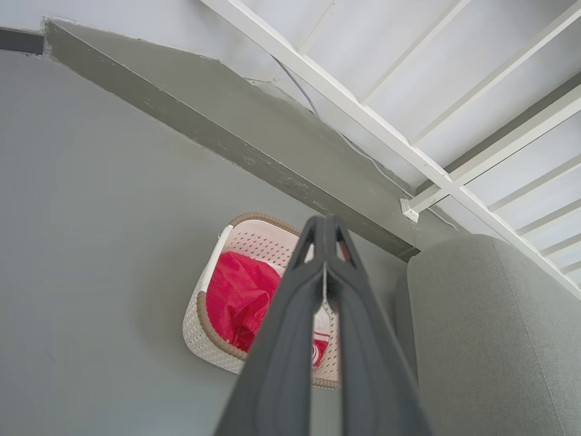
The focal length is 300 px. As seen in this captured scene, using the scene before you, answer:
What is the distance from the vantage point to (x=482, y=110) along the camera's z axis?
92.9cm

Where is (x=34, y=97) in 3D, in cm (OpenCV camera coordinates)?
(-46.0, -21.6, 53.7)

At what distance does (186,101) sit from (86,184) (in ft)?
0.860

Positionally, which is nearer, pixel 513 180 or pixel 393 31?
pixel 393 31

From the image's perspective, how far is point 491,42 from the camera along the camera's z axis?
781 mm

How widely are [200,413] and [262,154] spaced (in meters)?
0.516

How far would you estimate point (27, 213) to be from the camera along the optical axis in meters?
0.447

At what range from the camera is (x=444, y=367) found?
0.529 m

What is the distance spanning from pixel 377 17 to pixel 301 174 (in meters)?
0.504

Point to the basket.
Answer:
[211, 290]

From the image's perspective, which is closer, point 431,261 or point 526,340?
point 526,340

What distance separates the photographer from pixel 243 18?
614mm

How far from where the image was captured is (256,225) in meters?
0.512

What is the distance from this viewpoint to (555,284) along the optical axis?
0.602 meters

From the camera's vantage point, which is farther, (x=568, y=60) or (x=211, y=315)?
(x=568, y=60)

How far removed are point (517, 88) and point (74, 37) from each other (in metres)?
1.172

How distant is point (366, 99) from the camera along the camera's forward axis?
2.331ft

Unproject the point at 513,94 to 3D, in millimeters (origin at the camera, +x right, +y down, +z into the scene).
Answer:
(721, -401, 874)
